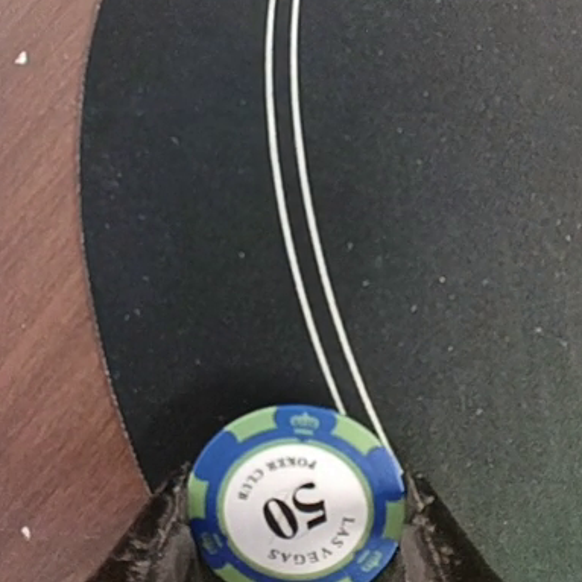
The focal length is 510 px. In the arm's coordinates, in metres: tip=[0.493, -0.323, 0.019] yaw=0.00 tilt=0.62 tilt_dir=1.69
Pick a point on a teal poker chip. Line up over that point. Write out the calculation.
Teal poker chip: pixel (295, 487)
Going straight down, the gripper lands at: (296, 501)
Error right in the image: about 0.001 m
Error up in the image: about 0.007 m
Image right, in the arm's axes = (cos(yaw), sin(yaw)) = (cos(0.00), sin(0.00)) = (1.000, 0.000)
Image up, in the arm's axes = (-sin(yaw), cos(yaw)) = (0.000, 1.000)
Move = error right * image right + error up * image up = 0.001 * (1.000, 0.000) + 0.007 * (0.000, 1.000) = (0.001, 0.007) m
Goal = tip + move = (0.493, -0.323) + (0.001, 0.007) = (0.494, -0.316) m
Distance to move = sqrt(0.001^2 + 0.007^2) = 0.007 m
Lined up before moving (within 0.02 m)? 0.007 < 0.02, so yes
